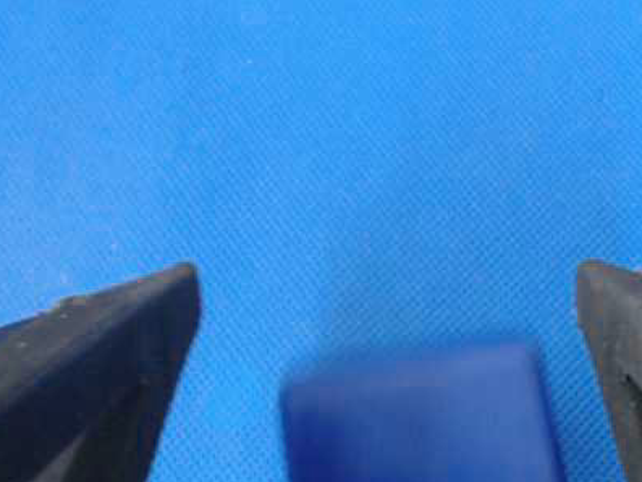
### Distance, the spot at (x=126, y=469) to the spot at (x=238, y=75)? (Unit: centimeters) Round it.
My estimate is 11 centimeters.

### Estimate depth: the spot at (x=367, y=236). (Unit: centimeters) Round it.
21 centimeters.

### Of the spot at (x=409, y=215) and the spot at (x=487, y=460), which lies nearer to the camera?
Going with the spot at (x=487, y=460).

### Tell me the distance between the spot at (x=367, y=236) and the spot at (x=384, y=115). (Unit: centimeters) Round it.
They're about 3 centimeters apart.

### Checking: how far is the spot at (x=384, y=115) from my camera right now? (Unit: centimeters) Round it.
I'd estimate 22 centimeters.

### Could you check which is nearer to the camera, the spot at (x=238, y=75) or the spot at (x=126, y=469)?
Closer: the spot at (x=126, y=469)

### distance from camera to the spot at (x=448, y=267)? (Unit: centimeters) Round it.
Its depth is about 21 centimeters.

